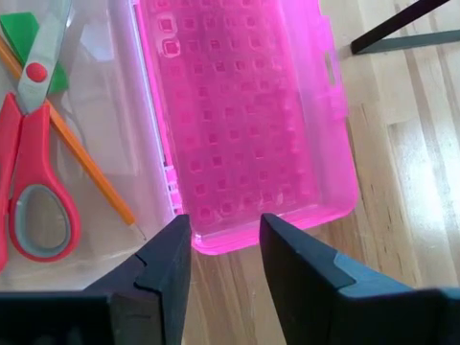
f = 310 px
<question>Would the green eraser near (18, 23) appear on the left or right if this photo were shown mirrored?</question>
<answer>Right</answer>
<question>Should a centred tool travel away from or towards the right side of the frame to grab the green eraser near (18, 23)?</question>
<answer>Away from</answer>
